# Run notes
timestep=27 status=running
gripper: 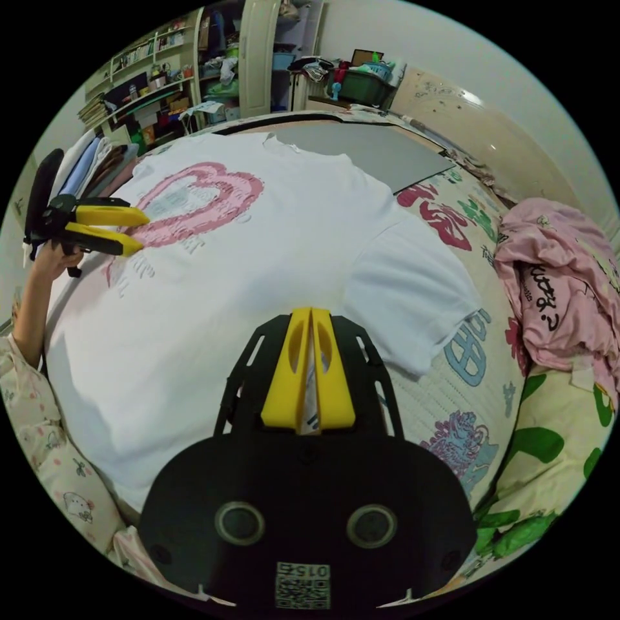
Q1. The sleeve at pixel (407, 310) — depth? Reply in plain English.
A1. The range from the camera to the sleeve at pixel (407, 310) is 29.4 cm.

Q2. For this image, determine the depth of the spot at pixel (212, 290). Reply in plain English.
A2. From the viewpoint of this photo, the spot at pixel (212, 290) is 25.9 cm away.

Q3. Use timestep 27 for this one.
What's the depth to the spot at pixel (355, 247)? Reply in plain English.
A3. Looking through the camera, the spot at pixel (355, 247) is about 31.9 cm away.

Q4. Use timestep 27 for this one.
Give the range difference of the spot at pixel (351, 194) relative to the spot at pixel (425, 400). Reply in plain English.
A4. Behind the spot at pixel (425, 400), at a greater camera distance, sits the spot at pixel (351, 194), by 13.8 cm.

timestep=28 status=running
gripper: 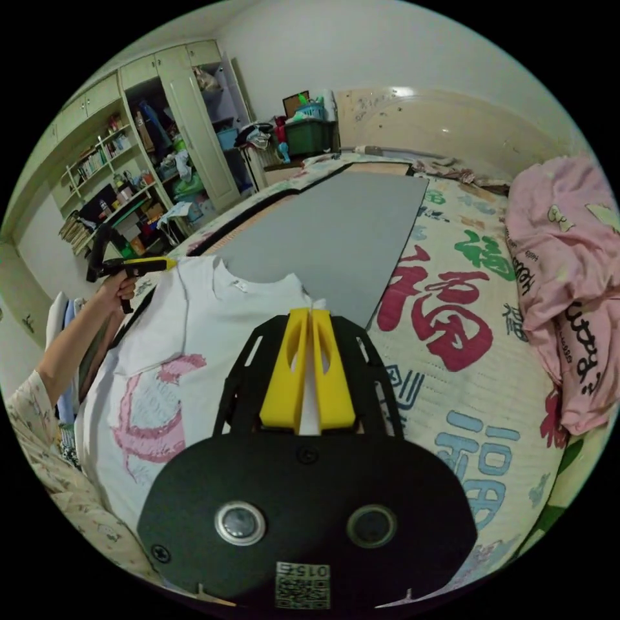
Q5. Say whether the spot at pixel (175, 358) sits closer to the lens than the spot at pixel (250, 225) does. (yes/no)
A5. Yes.

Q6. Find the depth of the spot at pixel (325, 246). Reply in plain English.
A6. Looking through the camera, the spot at pixel (325, 246) is about 56.0 cm away.

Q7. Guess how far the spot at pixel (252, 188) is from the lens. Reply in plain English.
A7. The spot at pixel (252, 188) is at a depth of 327.2 cm.

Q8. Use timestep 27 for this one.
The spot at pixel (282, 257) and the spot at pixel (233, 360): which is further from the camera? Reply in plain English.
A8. As for the spot at pixel (282, 257) and the spot at pixel (233, 360), the farther away is the spot at pixel (282, 257).

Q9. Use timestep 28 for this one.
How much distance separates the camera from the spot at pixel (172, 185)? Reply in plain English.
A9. Looking through the camera, the spot at pixel (172, 185) is about 223.1 cm away.

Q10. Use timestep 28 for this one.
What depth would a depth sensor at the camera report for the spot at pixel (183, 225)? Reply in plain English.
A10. Relative to the camera, the spot at pixel (183, 225) sits at a depth of 279.6 cm.

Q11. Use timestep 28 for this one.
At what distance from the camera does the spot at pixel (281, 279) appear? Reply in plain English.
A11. Measured from the camera, the spot at pixel (281, 279) is 50.0 cm away.

